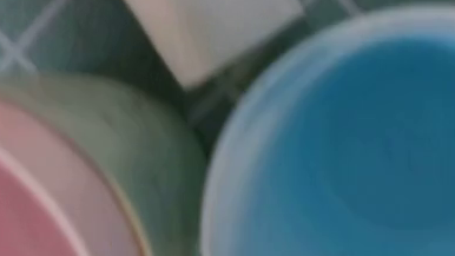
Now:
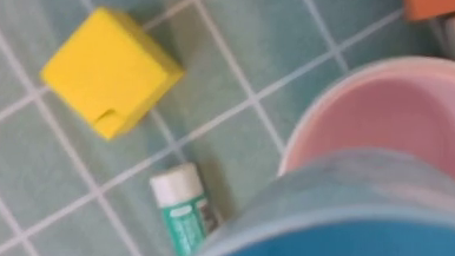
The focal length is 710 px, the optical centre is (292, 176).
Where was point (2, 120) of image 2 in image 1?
out of view
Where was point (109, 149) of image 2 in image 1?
out of view
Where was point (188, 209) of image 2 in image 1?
out of view
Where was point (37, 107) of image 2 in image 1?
out of view
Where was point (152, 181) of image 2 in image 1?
out of view
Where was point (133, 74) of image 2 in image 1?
out of view
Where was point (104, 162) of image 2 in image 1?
out of view
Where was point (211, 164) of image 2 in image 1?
out of view
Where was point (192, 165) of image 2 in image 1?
out of view
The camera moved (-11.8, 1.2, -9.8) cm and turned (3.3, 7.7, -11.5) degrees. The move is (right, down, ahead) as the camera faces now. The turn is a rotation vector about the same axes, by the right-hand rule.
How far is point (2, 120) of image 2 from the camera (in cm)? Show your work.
In image 1: out of view, so can't triangulate
Estimated depth ≈ 30.6 cm
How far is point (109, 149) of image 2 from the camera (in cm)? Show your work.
In image 1: out of view, so can't triangulate
Estimated depth ≈ 30.6 cm
